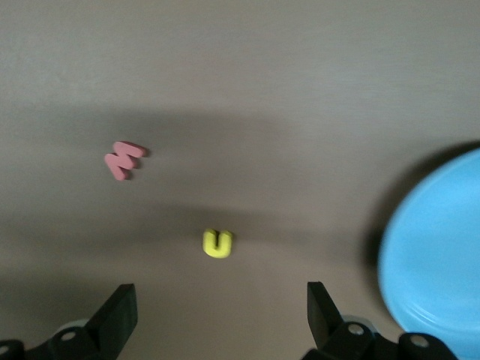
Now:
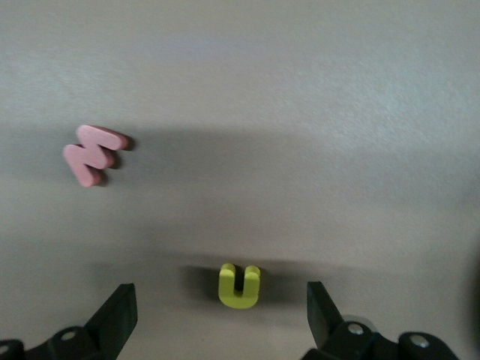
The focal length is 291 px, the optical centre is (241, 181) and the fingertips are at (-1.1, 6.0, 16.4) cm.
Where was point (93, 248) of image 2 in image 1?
[123, 221]
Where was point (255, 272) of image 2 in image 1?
[228, 235]
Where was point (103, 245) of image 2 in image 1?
[130, 219]
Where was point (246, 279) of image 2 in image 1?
[222, 239]
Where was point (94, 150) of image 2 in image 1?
[125, 157]
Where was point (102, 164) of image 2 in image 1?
[129, 166]
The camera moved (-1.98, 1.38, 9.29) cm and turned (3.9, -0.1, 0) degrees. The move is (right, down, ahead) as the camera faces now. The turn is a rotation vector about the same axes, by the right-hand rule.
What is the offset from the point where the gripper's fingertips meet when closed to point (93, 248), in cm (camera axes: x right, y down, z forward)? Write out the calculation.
Match in image 1: (123, 221)
Lens distortion: small
Corrected for the turn = (123, 221) rotated by (-3.9, 0.1, 0) degrees = (122, 241)
Parallax in x = 122 - 93 = 29 px
Pixels from centre = 122 - 241 = -119 px
Depth = (focal length * move right - pixels from centre * move ahead) / parallax = (291 * (-1.98) - (-119) * 9.29) / 29 = (-576.18 - (-1105.51)) / 29 = 529.33 / 29 = 18.3 cm
Right of the camera: about -9.4 cm
Down from the camera: about 4.3 cm
From the fingertips = (right, down, depth) - fingertips = (-9.4, 4.3, 18.3) - (-1.1, 6.0, 16.4) = (-8.3, -1.7, 1.9) cm
Between the fingers? no
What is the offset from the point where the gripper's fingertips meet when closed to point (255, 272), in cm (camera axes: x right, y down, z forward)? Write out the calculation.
Match in image 1: (228, 235)
Lens distortion: small
Corrected for the turn = (228, 235) rotated by (-3.9, 0.1, 0) degrees = (228, 256)
Parallax in x = 228 - 255 = -27 px
Pixels from centre = 228 - 241 = -13 px
Depth = (focal length * move right - pixels from centre * move ahead) / parallax = (291 * (-1.98) - (-13) * 9.29) / (-27) = (-576.18 - (-120.77)) / (-27) = -455.41 / (-27) = 16.9 cm
Right of the camera = (x - centre x) * depth / focal length = (255 - 241) * 16.9 / 291 = 0.8 cm
Down from the camera = (y - centre y) * depth / focal length = (272 - 181) * 16.9 / 291 = 5.3 cm
From the fingertips = (right, down, depth) - fingertips = (0.8, 5.3, 16.9) - (-1.1, 6.0, 16.4) = (1.9, -0.7, 0.5) cm
Between the fingers? maybe
